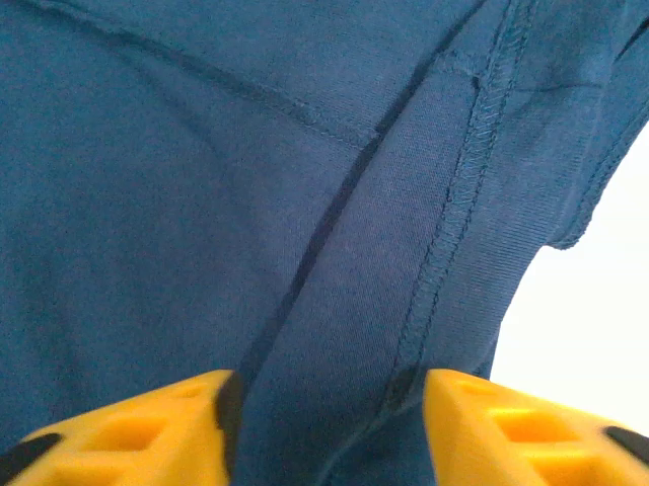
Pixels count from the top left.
From the camera's viewpoint, the closer of the spot at (332,81) and the spot at (39,450) is the spot at (39,450).
The depth of the spot at (37,191) is 0.126m.
The distance from the camera to the spot at (133,79) is 0.124m.
